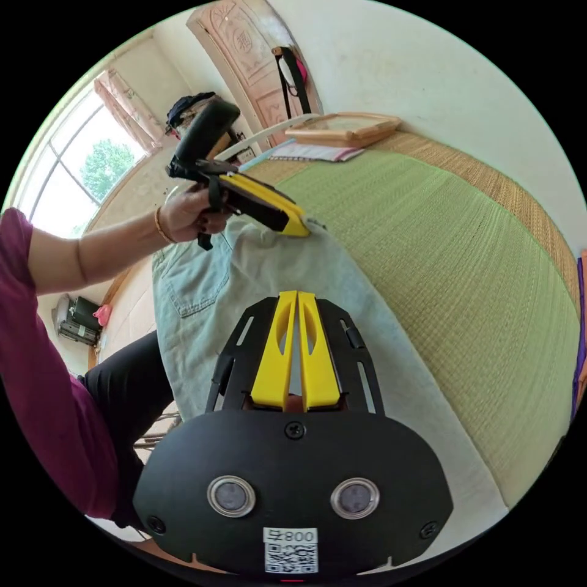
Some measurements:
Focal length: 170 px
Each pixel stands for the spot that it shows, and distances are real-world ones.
The vector from the spot at (443, 254) to the spot at (376, 350) has a length of 20 centimetres.
The spot at (369, 249) lies at roughly 26 centimetres from the camera.
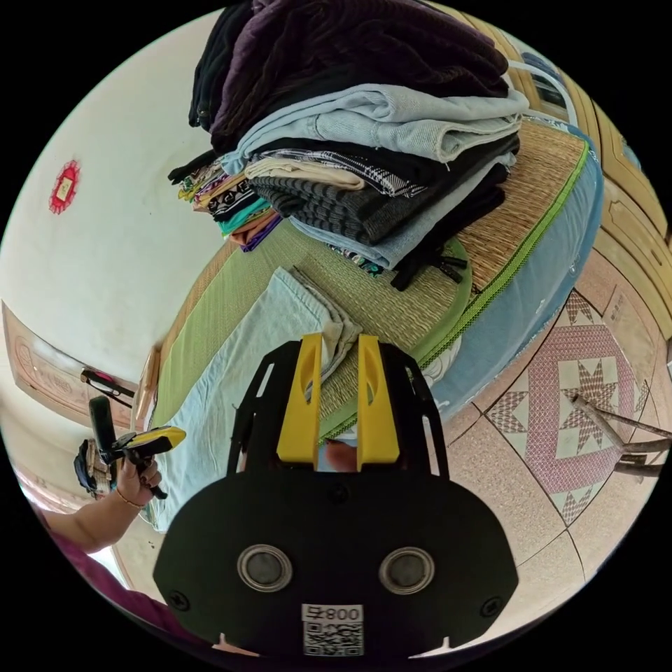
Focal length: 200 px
The vector from the spot at (444, 406) to the spot at (288, 311) has a length of 26 centimetres.
The spot at (204, 322) lies at roughly 58 centimetres from the camera.
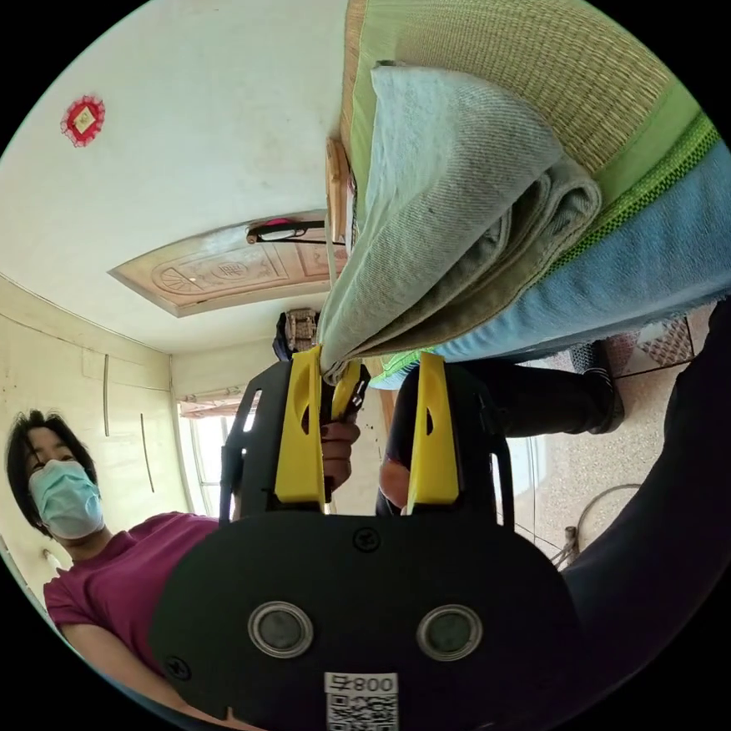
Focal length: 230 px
The vector from the spot at (367, 494) to the spot at (420, 484) has a length of 358 centimetres.
The spot at (194, 478) lies at roughly 318 centimetres from the camera.
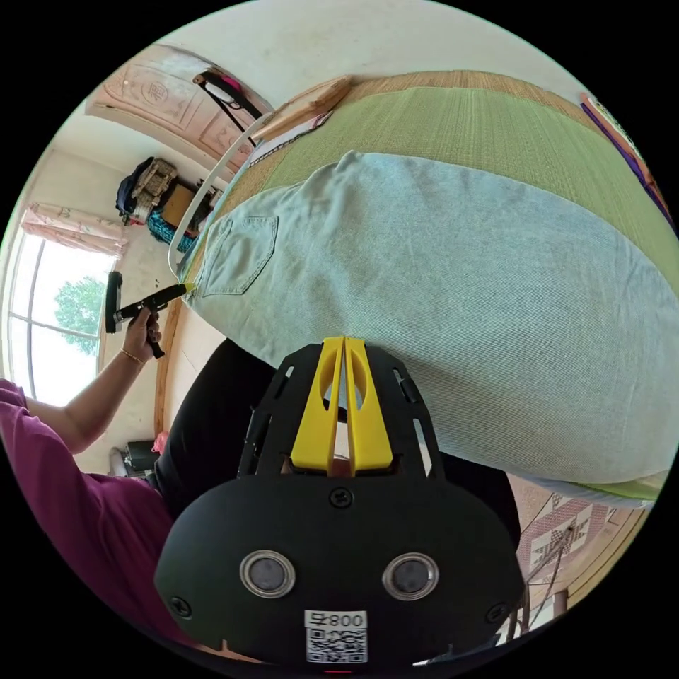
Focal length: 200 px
The vector from the spot at (356, 214) to the spot at (225, 318) has a length of 27 centimetres.
The spot at (320, 327) lies at roughly 23 centimetres from the camera.
